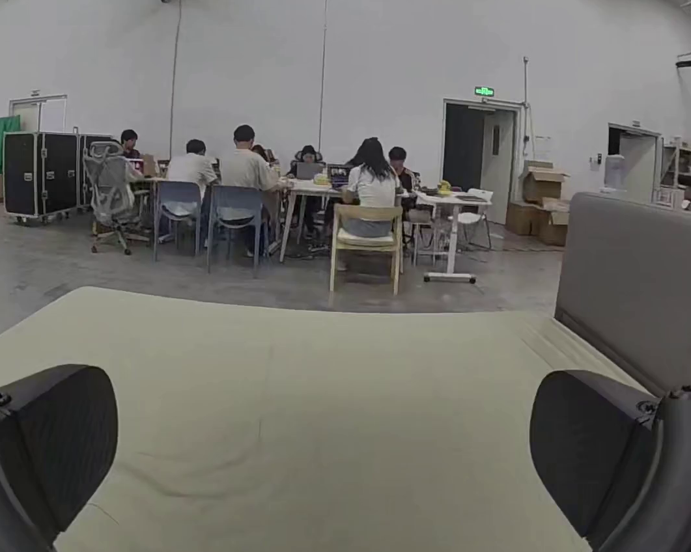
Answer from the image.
<question>need distance point (165, 257) to point (462, 2)
(Unit: m) Just the number.</question>
<answer>6.08</answer>
<question>What distance separates point (24, 27) from point (363, 118) in m? Just the number.</question>
<answer>7.37</answer>
<question>Which is farther from the spot the photo was taken from, point (363, 118) or point (6, 230)?</question>
<answer>point (363, 118)</answer>
<question>From where this photo was taken, how far away is point (421, 405) in m? Just the number.</question>
<answer>0.90</answer>
